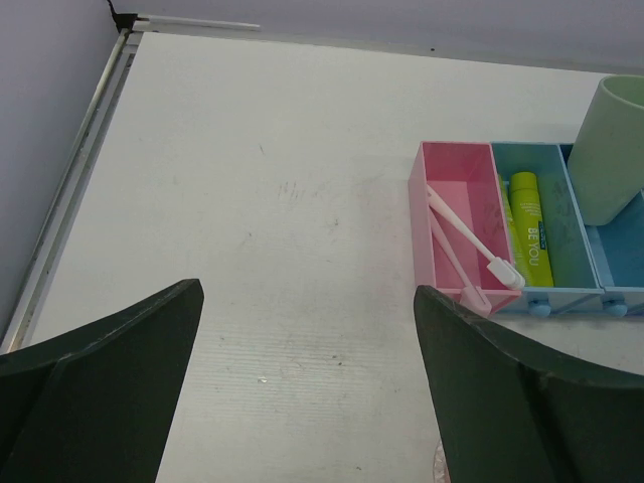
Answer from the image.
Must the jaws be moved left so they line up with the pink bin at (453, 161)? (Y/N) N
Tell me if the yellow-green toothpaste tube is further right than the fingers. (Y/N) Y
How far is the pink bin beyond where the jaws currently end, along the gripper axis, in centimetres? 26.7
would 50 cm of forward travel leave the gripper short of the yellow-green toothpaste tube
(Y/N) N
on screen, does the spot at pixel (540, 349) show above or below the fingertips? below
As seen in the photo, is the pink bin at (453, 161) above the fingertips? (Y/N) Y
